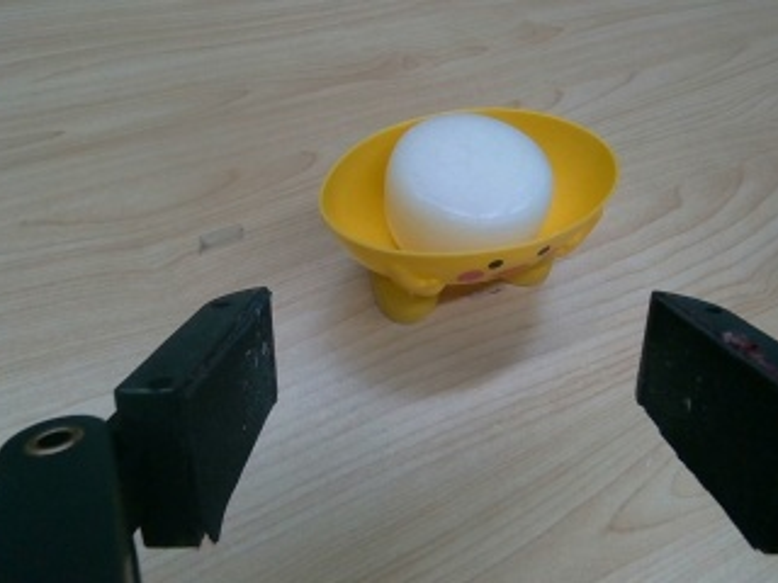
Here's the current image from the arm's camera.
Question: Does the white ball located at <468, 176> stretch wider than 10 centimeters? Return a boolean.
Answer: false

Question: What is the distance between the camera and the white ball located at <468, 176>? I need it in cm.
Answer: 19.4 centimeters

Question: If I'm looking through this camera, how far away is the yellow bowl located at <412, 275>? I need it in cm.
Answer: 19.5 centimeters

